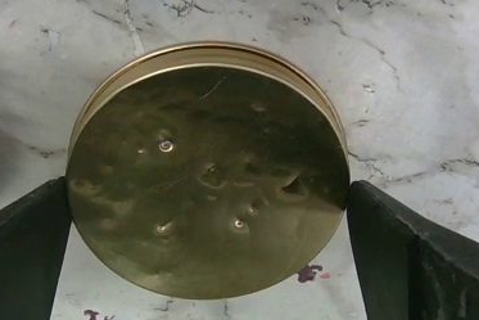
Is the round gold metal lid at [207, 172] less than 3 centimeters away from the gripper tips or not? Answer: Yep
